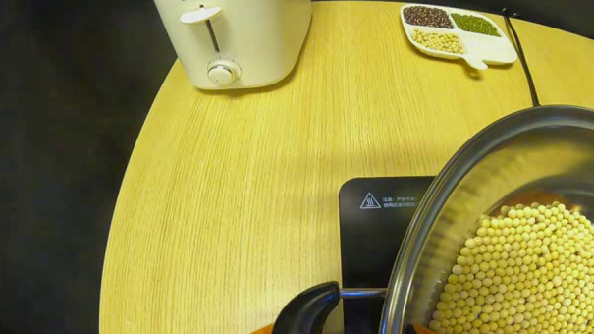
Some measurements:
In this image, the depth of the black induction cooktop at x=377, y=225 is roughly 0.189 m.
The camera sees the steel pot at x=554, y=122 at a depth of 0.125 m.
When the white toaster at x=235, y=14 and the spot at pixel x=477, y=2 are compared by distance to the camera, the closer is the white toaster at x=235, y=14.
In this image, the depth of the spot at pixel x=588, y=300 is roughly 0.120 m.
